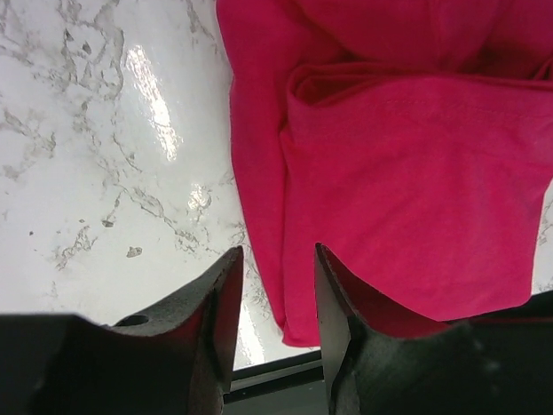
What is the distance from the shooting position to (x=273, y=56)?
160mm

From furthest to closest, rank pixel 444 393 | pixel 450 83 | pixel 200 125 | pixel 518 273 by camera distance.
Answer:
1. pixel 518 273
2. pixel 200 125
3. pixel 450 83
4. pixel 444 393

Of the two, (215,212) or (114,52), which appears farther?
(215,212)

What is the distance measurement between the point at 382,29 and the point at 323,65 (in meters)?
0.031

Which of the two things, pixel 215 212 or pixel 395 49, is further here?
pixel 215 212

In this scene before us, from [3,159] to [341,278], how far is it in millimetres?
189

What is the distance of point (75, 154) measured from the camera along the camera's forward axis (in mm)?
189

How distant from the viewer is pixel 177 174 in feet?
0.662

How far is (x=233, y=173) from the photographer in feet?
0.676

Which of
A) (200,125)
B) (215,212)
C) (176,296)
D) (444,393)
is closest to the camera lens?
(444,393)

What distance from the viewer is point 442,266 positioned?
0.783 feet

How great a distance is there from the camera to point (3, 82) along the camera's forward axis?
0.168 m

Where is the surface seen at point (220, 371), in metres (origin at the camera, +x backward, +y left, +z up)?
(-0.091, 0.015, -0.043)

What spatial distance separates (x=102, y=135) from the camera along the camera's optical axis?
18.6 centimetres

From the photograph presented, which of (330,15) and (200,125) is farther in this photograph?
(200,125)

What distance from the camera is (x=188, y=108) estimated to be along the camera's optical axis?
0.607 feet

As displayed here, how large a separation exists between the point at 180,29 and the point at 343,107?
0.285ft

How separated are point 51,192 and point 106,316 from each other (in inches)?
3.94

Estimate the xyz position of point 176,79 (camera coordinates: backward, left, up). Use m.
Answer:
(-0.177, 0.051, 0.065)

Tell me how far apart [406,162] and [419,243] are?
6.3cm

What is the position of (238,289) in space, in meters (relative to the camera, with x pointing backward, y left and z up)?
(-0.122, 0.013, -0.029)

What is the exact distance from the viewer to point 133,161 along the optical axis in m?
0.195

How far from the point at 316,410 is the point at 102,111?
317mm
